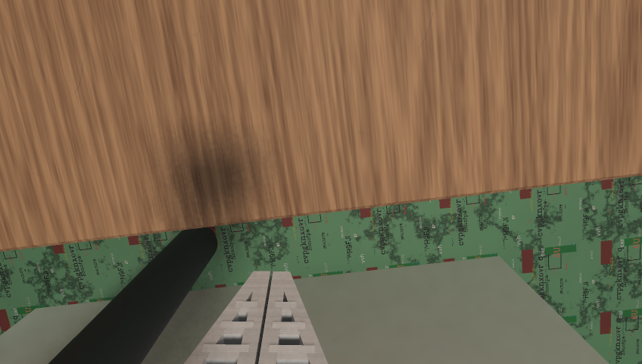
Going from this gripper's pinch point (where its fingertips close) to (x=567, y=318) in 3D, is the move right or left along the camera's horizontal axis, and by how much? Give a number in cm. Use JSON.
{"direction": "right", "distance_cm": 58.9}

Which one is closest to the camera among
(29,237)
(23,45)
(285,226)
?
(23,45)

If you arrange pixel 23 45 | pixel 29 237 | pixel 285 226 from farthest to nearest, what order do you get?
pixel 285 226
pixel 29 237
pixel 23 45

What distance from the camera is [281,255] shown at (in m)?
0.997

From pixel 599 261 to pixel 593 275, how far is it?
3.7 centimetres

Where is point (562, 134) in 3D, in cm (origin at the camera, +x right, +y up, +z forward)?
(12.5, 2.4, 22.6)

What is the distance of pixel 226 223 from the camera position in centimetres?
23.9

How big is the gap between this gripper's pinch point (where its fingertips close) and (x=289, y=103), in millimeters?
128

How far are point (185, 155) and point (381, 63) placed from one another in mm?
112

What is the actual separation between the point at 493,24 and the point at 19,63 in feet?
0.783

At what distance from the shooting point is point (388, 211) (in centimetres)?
97.3

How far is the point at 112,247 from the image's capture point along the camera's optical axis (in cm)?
99.8

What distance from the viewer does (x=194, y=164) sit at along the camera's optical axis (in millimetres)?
231

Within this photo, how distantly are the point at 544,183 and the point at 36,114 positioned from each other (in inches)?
10.57

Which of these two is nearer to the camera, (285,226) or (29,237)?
(29,237)

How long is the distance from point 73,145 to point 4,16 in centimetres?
6.9

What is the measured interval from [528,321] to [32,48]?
76.6cm

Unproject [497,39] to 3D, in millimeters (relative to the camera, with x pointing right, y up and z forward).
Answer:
(88, 70, 216)

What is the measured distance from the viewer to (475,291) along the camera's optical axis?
84.8 centimetres

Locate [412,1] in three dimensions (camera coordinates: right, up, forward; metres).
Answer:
(0.045, 0.088, 0.213)

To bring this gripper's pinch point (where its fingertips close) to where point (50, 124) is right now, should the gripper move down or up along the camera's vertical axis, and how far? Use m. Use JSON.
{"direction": "up", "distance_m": 0.055}

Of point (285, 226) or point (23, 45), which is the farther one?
point (285, 226)

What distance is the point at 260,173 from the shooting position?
9.14 inches

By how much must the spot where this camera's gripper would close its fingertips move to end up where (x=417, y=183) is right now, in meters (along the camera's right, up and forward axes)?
(0.064, 0.024, 0.118)

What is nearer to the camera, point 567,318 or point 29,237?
point 29,237

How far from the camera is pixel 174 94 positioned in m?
0.224

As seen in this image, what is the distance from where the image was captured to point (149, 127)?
22.8 cm
